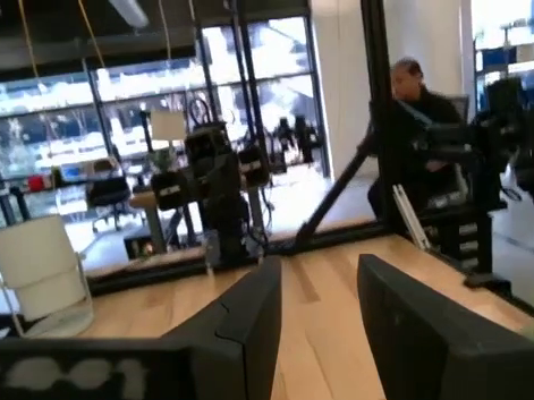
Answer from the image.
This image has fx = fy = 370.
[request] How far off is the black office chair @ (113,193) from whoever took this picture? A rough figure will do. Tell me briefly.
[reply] Depth: 3830 millimeters.
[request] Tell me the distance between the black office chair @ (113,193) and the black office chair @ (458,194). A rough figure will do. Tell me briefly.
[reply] 3701 millimeters
